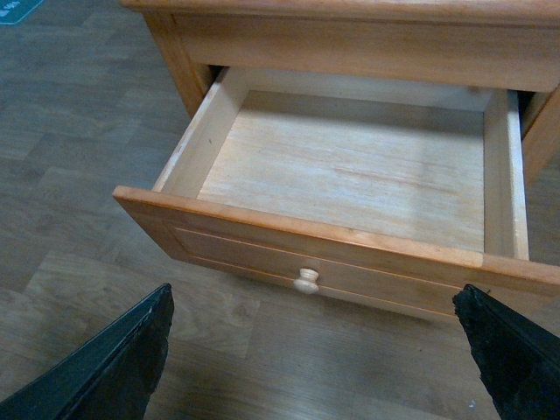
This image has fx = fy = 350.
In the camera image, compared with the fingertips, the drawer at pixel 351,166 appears higher.
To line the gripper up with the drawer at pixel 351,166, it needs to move 77 millimetres to the right.
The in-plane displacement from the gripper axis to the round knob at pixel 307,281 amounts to 16 millimetres to the right and 146 millimetres down.
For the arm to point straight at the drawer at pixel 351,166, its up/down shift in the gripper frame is 93 millimetres down.
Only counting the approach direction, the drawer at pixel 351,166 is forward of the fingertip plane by 321 millimetres.
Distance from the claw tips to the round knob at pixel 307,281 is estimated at 228 millimetres.
